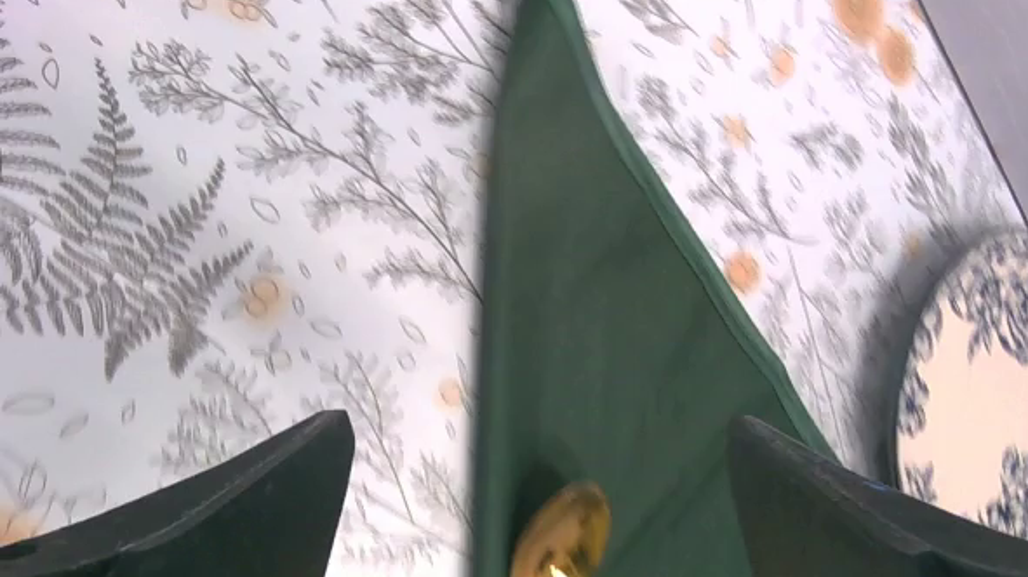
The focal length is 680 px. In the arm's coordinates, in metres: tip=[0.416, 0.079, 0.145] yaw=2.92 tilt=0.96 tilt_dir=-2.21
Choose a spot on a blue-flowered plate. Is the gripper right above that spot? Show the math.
Blue-flowered plate: at (1002, 381)
Where the gripper would land: (379, 386)
Error right in the picture ≈ 0.394 m
Error up in the picture ≈ -0.012 m
Picture right, in the arm's axes = (cos(yaw), sin(yaw)) = (cos(2.92), sin(2.92)) = (-0.976, 0.220)
Picture up, in the arm's axes = (-sin(yaw), cos(yaw)) = (-0.220, -0.976)
Move = error right · picture right + error up · picture up = 0.394 · (-0.976, 0.220) + (-0.012) · (-0.220, -0.976) = (-0.382, 0.098) m
Target = tip + move = (0.416, 0.079) + (-0.382, 0.098) = (0.034, 0.177) m
Length of the move = √((-0.382)² + 0.098²) = 0.394 m
Lined up (within 0.02 m)? 0.394 ≥ 0.02, so no
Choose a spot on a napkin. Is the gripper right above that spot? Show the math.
Napkin: at (620, 350)
Where the gripper would land: (379, 386)
Error right in the picture ≈ 0.107 m
Error up in the picture ≈ 0.013 m
Picture right, in the arm's axes = (cos(yaw), sin(yaw)) = (cos(2.92), sin(2.92)) = (-0.976, 0.220)
Picture up, in the arm's axes = (-sin(yaw), cos(yaw)) = (-0.220, -0.976)
Move = error right · picture right + error up · picture up = 0.107 · (-0.976, 0.220) + 0.013 · (-0.220, -0.976) = (-0.107, 0.011) m
Target = tip + move = (0.416, 0.079) + (-0.107, 0.011) = (0.309, 0.090) m
Length of the move = √((-0.107)² + 0.011²) = 0.108 m
Lined up (within 0.02 m)? 0.108 ≥ 0.02, so no
